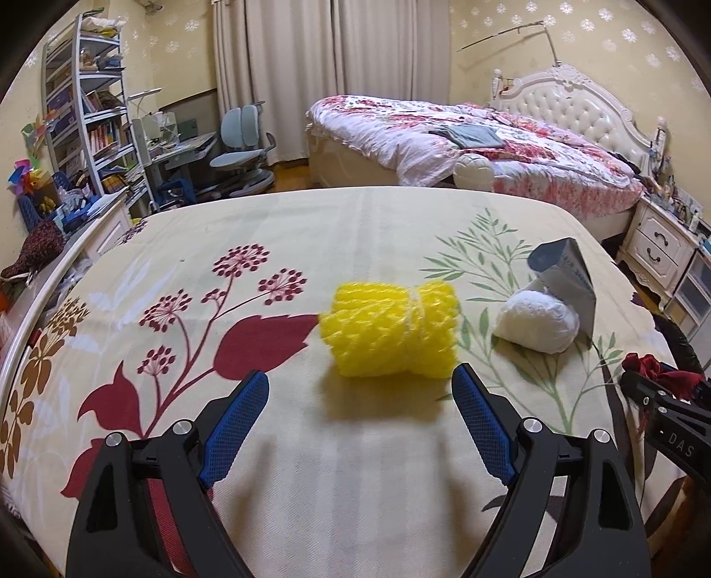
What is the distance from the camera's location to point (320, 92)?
6.822ft

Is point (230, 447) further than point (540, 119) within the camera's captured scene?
No

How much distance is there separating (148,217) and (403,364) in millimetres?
516

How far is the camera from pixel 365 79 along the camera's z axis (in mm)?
2103

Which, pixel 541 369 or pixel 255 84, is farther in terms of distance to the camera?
pixel 255 84

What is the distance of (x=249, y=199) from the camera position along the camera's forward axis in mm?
357

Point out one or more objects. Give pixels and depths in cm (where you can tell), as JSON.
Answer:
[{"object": "blue chair", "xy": [242, 147], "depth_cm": 196.7}, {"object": "bed", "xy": [489, 142], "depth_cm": 58.0}, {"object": "white crumpled ball", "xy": [536, 323], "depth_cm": 13.3}, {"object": "floral tablecloth", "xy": [289, 230], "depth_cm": 27.6}, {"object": "white rail", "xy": [40, 297]}, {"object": "folded white-grey packet", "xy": [566, 277], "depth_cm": 13.2}]

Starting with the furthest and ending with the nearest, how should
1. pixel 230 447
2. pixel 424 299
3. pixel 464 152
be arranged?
pixel 464 152 → pixel 424 299 → pixel 230 447

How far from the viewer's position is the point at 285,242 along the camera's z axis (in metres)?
0.260

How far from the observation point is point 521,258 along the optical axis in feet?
0.749

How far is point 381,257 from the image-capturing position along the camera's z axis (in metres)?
0.232

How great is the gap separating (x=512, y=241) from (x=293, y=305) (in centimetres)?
22.7

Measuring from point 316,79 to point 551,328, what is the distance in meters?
2.858

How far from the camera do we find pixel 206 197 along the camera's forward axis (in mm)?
2029

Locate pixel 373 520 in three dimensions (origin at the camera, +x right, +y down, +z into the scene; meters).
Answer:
(0.007, 0.099, 0.092)

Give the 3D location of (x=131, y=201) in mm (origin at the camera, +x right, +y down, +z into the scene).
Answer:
(-1347, -584, 1134)

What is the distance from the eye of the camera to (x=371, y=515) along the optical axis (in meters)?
0.094

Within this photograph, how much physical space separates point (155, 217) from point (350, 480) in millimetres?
497
